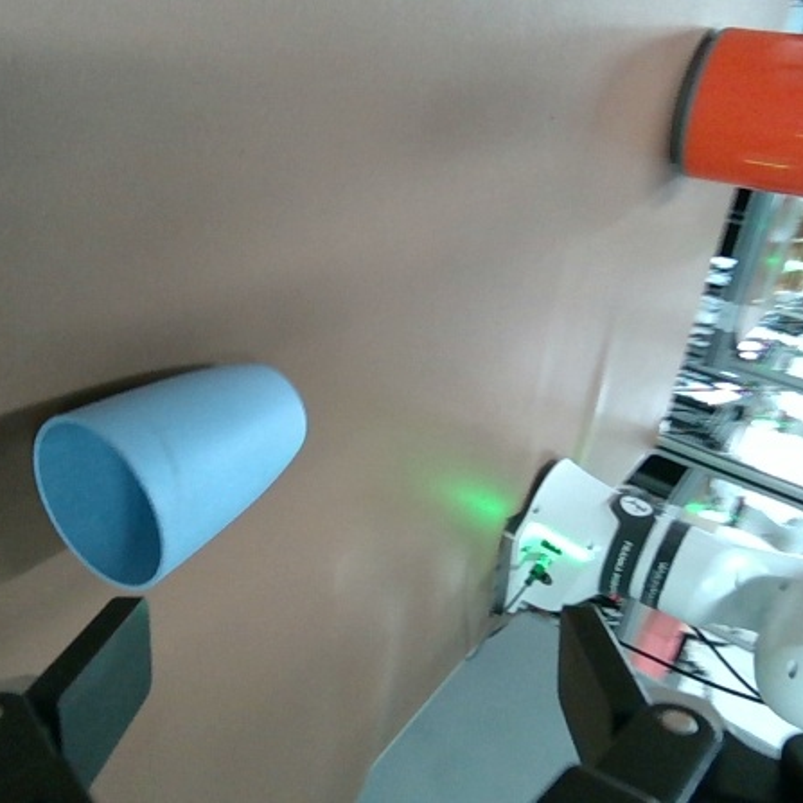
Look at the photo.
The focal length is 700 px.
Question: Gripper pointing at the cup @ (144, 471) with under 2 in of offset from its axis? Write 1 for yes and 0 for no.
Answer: 0

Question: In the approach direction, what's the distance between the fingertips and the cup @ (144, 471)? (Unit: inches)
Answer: 3.9

